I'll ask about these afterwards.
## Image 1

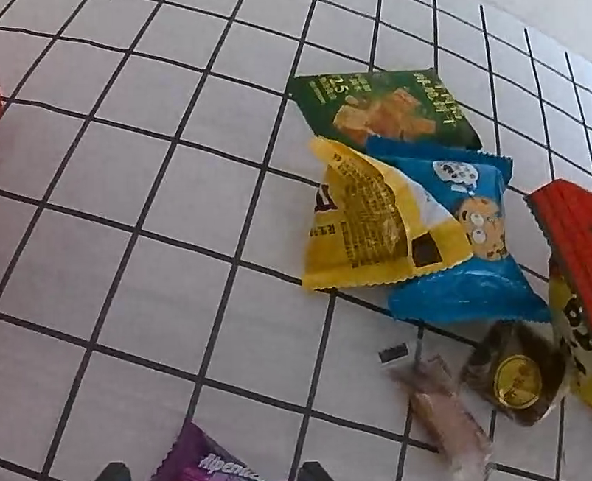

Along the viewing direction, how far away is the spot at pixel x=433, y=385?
18.7 cm.

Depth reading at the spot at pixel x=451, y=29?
33.0 cm.

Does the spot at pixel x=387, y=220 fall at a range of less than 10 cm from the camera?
No.

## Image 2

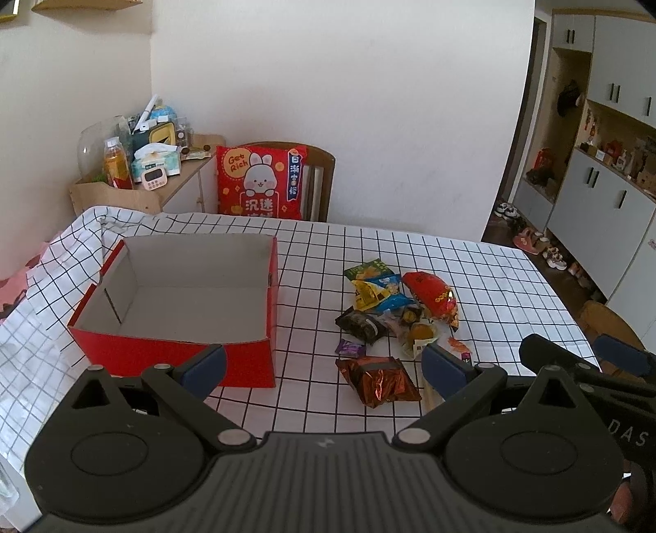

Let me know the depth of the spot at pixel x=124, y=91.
80.0 cm.

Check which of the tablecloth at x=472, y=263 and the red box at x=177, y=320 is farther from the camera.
The tablecloth.

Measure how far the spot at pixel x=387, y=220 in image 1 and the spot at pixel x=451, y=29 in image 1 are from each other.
20.7 cm.

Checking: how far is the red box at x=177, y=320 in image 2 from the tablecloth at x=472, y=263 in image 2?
61.3 cm.

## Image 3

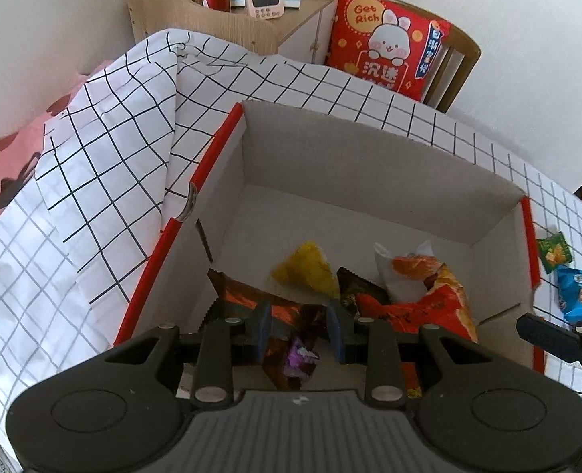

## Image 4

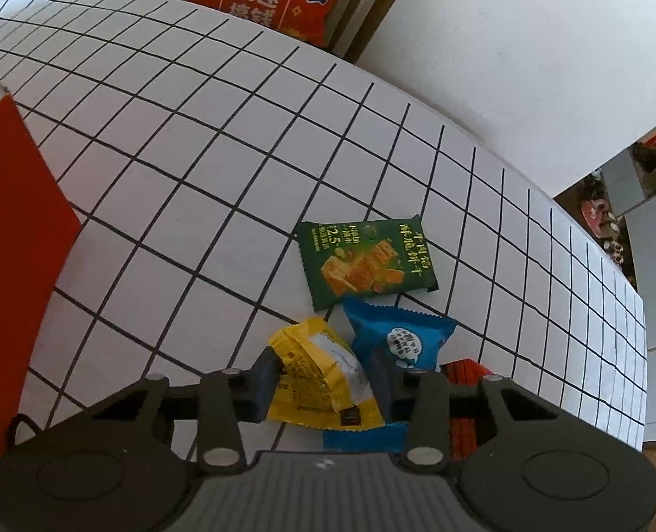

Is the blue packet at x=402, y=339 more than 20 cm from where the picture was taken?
No.

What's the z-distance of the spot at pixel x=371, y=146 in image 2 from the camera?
117.6 cm.

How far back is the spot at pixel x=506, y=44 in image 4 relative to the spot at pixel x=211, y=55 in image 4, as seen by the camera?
42.1 cm.

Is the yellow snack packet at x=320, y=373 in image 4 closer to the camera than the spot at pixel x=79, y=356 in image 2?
Yes.

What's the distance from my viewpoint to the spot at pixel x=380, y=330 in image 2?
45.6 cm.

